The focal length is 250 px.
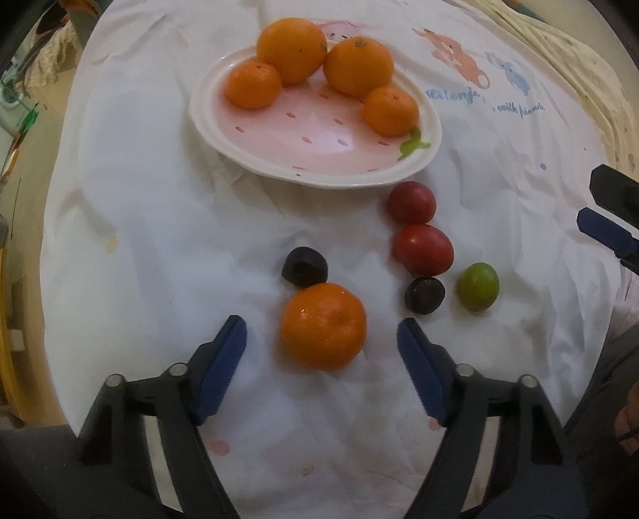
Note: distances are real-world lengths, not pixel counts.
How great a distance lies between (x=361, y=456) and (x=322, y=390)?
0.158ft

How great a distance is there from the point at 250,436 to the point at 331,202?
0.146m

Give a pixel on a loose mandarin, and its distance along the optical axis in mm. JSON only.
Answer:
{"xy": [324, 326], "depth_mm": 105}

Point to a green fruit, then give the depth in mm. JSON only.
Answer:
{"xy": [478, 286], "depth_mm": 135}

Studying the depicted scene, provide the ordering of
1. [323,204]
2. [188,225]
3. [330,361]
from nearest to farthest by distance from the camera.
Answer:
[330,361]
[188,225]
[323,204]

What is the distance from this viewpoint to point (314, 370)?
122 millimetres

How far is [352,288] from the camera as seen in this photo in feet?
0.465

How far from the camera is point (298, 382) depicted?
11.9cm

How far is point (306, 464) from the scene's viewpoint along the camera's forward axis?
0.097 metres

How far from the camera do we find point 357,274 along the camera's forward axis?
145 mm

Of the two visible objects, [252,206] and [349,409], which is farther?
[252,206]

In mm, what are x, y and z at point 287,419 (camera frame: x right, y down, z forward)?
(-18, 87, 109)

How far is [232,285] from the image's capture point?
126 millimetres

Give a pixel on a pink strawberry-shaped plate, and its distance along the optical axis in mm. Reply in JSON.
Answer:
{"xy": [423, 160], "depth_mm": 148}

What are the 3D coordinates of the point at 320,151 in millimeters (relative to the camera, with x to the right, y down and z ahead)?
(0, -76, 166)

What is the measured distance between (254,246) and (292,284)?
0.100 ft

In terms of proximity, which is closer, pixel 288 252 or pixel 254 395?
pixel 254 395

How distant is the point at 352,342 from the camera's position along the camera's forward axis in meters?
0.108

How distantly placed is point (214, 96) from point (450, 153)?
20.2 centimetres

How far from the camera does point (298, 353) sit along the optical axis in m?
0.105
